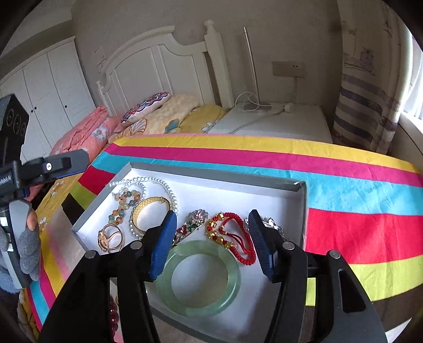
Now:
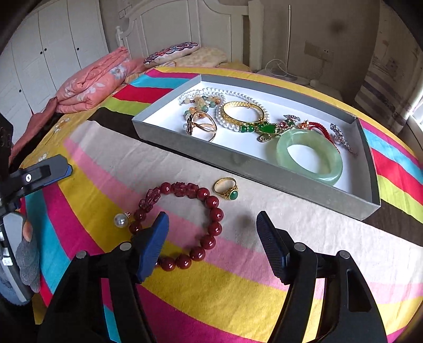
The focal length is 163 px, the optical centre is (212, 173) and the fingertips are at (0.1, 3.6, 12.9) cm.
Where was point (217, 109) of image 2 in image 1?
[133, 211]
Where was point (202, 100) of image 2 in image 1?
[122, 201]
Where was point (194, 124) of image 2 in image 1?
[104, 237]
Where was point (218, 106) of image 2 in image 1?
[134, 207]
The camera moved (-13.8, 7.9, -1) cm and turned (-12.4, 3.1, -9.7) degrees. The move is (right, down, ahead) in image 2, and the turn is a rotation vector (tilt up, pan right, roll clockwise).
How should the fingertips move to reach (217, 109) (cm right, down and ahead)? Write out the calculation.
Same point in image 1: (133, 211)
Lens distortion: too large to triangulate
Depth ≈ 21.8 cm
Right of the camera ≈ 0.7 cm
Down from the camera ≈ -9.1 cm
Offset = (right, down, depth) - fingertips = (0.7, -9.1, 21.8) - (0.1, 3.6, 12.9) = (0.6, -12.7, 8.9) cm
Is that point where the fingertips would close? no
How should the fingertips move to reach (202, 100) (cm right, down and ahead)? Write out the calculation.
Same point in image 1: (122, 201)
Lens distortion: too large to triangulate
Depth ≈ 22.3 cm
Right of the camera ≈ -1.5 cm
Down from the camera ≈ -10.8 cm
Offset = (right, down, depth) - fingertips = (-1.5, -10.8, 22.3) - (0.1, 3.6, 12.9) = (-1.6, -14.4, 9.4) cm
Is that point where the fingertips would close? no
